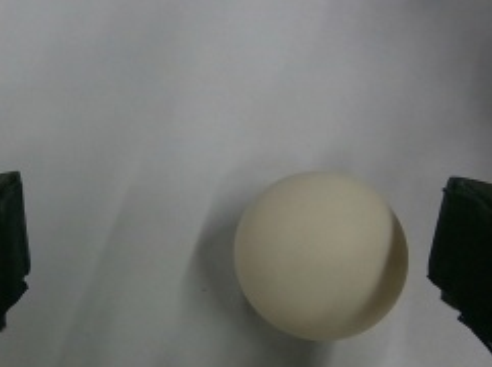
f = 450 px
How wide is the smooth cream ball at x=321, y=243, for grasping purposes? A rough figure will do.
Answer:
approx. 4 centimeters
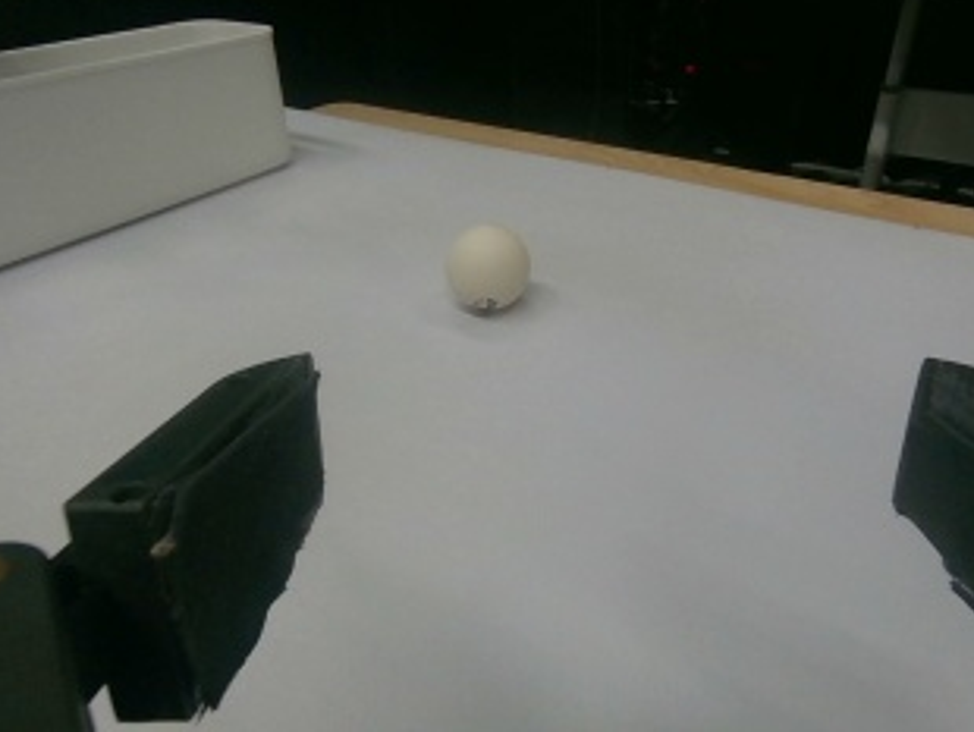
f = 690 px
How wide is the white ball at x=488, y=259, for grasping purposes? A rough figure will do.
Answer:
approx. 4 centimeters
